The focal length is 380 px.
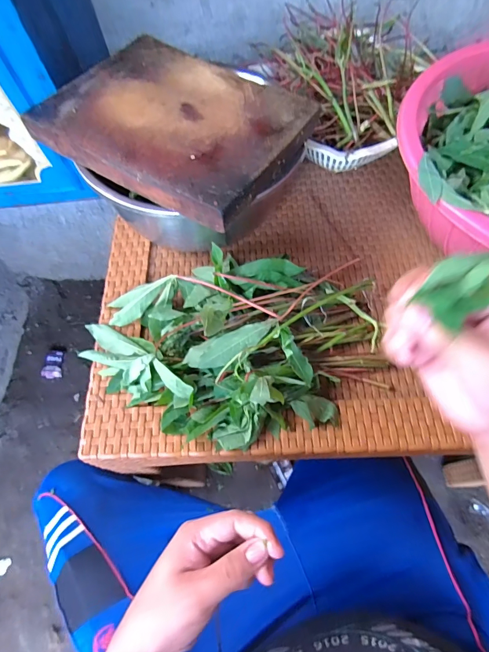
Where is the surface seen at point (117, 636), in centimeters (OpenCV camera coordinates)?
(-10.2, 25.0, 29.5)

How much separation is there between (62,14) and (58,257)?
85.2 centimetres

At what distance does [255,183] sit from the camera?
42.8 cm

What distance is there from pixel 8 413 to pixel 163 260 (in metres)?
0.935

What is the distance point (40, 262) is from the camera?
1.320m

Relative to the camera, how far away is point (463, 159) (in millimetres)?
447

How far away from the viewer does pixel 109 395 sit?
47.0cm

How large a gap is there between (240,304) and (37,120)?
33.0cm

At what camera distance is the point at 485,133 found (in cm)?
47.7

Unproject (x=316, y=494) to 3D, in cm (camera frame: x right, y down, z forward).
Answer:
(10.6, 25.0, 55.4)

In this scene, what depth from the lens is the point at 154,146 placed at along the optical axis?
1.476ft

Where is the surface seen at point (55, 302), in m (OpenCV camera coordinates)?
(-0.704, -0.086, 1.396)

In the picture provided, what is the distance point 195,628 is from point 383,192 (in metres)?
0.624

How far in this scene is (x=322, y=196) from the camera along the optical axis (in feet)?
2.051

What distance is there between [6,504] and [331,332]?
1116mm

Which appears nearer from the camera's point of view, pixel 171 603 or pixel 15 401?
pixel 171 603

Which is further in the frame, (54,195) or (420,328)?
(54,195)

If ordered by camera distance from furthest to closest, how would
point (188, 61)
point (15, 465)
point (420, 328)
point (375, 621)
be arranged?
point (15, 465), point (188, 61), point (375, 621), point (420, 328)

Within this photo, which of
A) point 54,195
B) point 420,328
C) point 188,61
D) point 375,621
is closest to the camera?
point 420,328

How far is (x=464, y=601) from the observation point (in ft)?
1.433

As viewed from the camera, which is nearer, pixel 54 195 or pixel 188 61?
pixel 188 61

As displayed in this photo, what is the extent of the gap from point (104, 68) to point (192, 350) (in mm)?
400

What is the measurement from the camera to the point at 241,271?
1.666 feet
